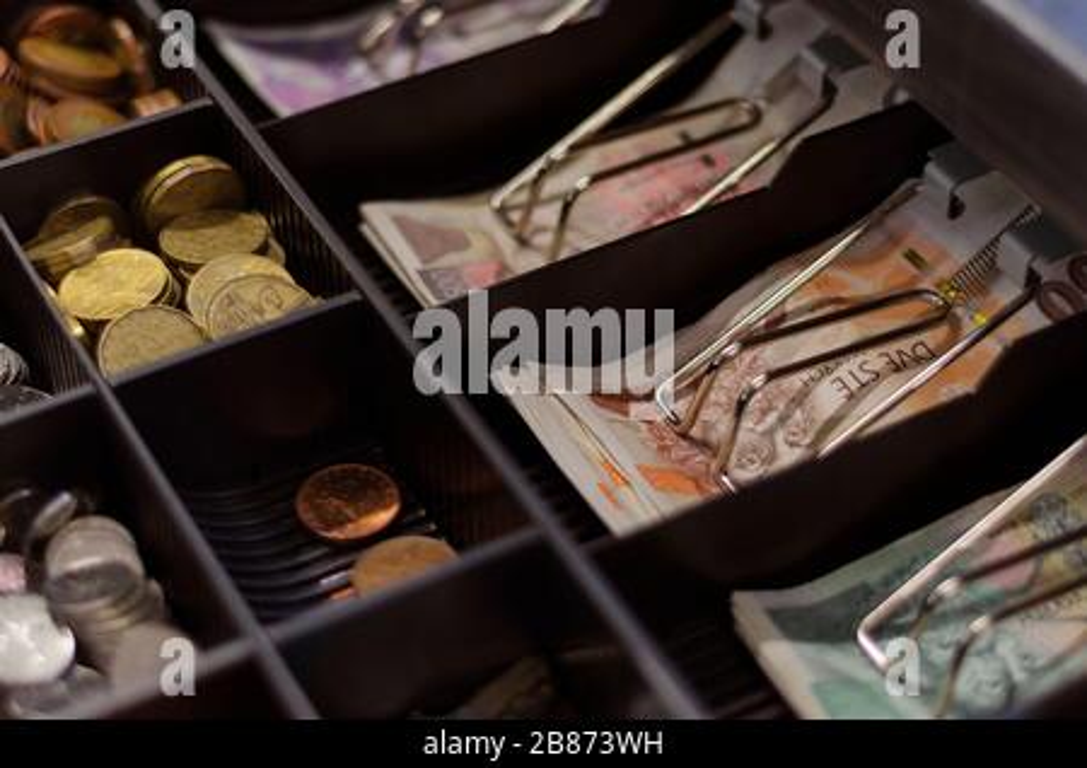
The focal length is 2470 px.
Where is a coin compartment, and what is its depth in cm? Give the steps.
Position in the image: (300, 435)
Opposite edges: (121, 402), (508, 493)
Apparent span = sqrt((508 - 121)^2 + (493 - 402)^2) = 398 px
True span: about 9.1 cm
Depth = focal length * true span / apparent span = 2470 * 9.1 / 398 = 56.5 cm
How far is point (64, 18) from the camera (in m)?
0.67
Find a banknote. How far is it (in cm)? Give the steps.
Position in the image: (803, 402)
Opposite edges: (571, 479), (1025, 208)
Apparent span = sqrt((1025 - 571)^2 + (479 - 208)^2) = 529 px
True span: about 12.4 cm
Depth = focal length * true span / apparent span = 2470 * 12.4 / 529 = 57.9 cm
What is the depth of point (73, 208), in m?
0.61
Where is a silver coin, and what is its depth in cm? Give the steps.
Position in the image: (90, 547)
Opposite edges: (47, 551), (134, 542)
Apparent span = sqrt((134 - 47)^2 + (551 - 542)^2) = 87 px
True span: about 1.9 cm
Depth = focal length * true span / apparent span = 2470 * 1.9 / 87 = 53.9 cm
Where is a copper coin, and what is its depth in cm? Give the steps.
Position in the image: (349, 503)
Opposite edges: (295, 508), (399, 498)
Apparent span = sqrt((399 - 295)^2 + (508 - 498)^2) = 104 px
True span: about 2.4 cm
Depth = focal length * true span / apparent span = 2470 * 2.4 / 104 = 57.0 cm
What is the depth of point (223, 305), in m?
0.59
